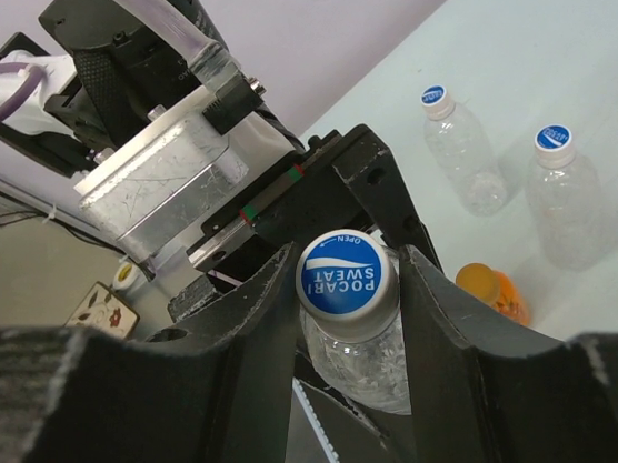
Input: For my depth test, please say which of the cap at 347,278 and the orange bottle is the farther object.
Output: orange bottle
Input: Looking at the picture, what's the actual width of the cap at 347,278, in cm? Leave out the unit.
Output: 2.8
